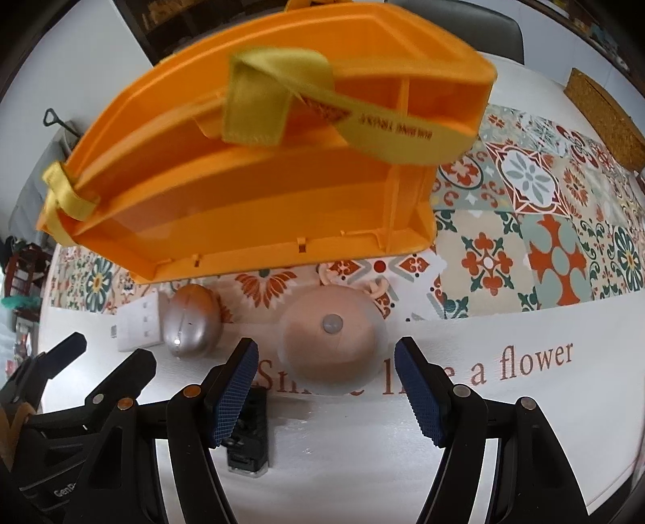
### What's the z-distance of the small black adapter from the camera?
~14.1 cm.

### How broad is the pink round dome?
~6.8 cm.

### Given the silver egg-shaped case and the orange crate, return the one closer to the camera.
The orange crate.

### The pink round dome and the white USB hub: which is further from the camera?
The white USB hub.

